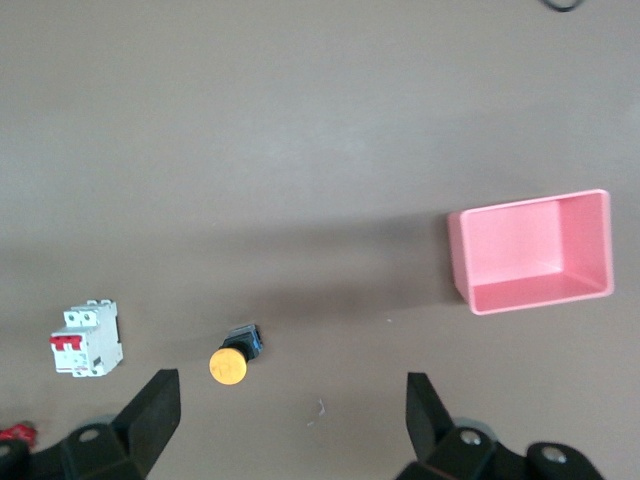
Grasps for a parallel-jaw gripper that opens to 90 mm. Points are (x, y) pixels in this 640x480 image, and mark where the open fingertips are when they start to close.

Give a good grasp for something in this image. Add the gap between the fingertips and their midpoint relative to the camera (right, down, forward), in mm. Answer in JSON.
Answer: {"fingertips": [[79, 304], [92, 379]], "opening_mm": 90, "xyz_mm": [-269, 115, 437]}

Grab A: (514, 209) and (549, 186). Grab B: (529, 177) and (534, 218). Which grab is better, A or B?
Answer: B

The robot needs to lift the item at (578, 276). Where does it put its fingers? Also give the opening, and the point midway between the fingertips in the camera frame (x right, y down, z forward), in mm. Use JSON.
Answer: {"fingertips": [[516, 274], [571, 308]], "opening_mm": 76, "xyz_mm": [245, 56, 426]}

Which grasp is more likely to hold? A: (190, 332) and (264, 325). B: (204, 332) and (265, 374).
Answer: B

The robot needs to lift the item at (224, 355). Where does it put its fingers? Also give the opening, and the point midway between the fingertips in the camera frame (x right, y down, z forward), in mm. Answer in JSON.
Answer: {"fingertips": [[210, 341], [259, 365]], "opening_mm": 60, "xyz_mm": [-96, 123, 424]}

